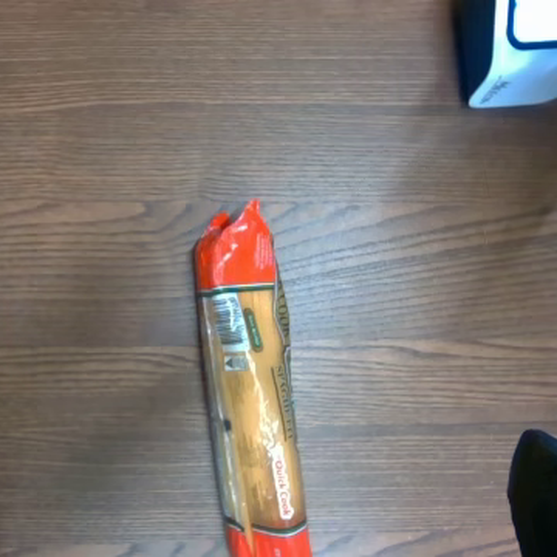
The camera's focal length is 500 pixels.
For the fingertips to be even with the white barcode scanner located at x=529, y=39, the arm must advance 15 inches.
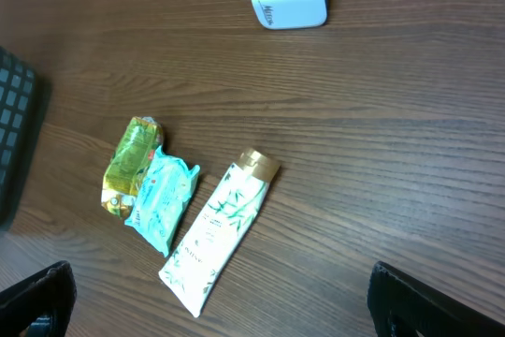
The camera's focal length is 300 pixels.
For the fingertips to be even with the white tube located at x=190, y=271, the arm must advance 8 inches.
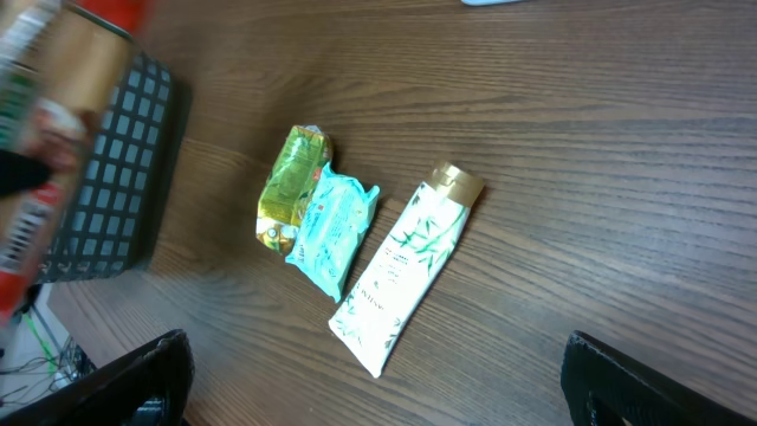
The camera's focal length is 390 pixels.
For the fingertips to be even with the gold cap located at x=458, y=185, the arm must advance 9 inches.
